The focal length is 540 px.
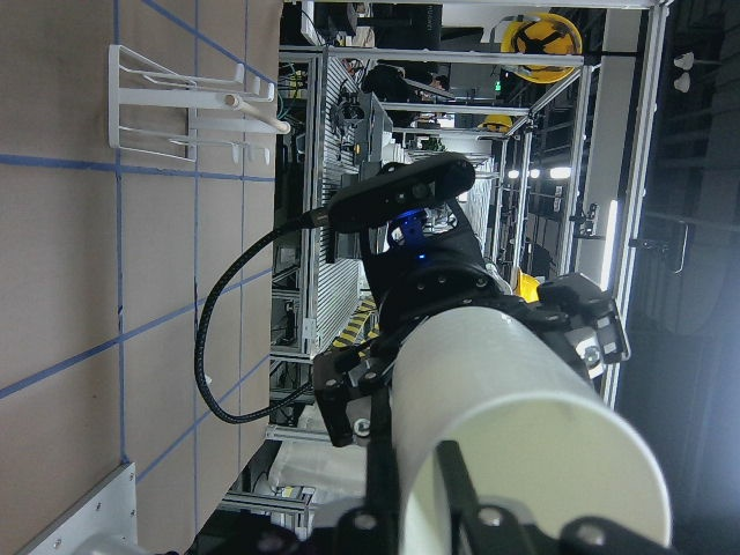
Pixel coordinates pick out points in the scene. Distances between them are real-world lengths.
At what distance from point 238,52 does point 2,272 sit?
2.433 ft

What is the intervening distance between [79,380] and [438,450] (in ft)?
2.190

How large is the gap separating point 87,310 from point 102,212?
0.129m

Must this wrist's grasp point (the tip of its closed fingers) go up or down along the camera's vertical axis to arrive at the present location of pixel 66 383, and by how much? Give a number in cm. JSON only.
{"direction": "down", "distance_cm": 7.0}

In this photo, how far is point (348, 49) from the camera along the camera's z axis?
1939mm

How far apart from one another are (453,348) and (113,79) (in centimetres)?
69.7

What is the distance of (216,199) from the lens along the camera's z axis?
106.0 centimetres

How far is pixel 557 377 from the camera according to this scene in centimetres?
14.0

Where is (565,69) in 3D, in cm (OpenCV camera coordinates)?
(68.3, -74.4, 189.8)

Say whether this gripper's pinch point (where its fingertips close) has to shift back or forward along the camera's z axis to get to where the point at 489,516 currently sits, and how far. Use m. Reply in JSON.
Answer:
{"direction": "back", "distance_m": 0.048}

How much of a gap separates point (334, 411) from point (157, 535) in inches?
34.66

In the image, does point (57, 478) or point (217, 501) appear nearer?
point (57, 478)

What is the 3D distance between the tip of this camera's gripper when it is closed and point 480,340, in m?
0.044

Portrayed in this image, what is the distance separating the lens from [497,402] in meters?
0.129

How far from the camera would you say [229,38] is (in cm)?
106.3

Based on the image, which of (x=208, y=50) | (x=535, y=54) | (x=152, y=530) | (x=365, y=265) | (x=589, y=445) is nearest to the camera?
(x=589, y=445)

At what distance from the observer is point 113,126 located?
70.2cm

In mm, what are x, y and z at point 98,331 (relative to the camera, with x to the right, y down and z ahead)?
(-367, 69, 716)

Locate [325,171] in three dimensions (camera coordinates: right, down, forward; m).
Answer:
(-0.185, -0.420, 2.082)

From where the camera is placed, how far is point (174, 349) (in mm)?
931

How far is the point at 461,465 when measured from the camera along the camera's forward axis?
0.455ft

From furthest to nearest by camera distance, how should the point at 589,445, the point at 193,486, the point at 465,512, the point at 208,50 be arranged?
the point at 193,486 > the point at 208,50 > the point at 589,445 > the point at 465,512

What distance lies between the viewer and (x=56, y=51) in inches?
23.46

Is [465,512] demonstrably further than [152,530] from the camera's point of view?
No

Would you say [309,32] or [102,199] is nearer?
[102,199]

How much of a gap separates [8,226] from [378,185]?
45.9 centimetres

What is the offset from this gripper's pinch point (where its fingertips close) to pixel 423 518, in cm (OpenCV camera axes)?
(0.2, 1.1, -0.6)
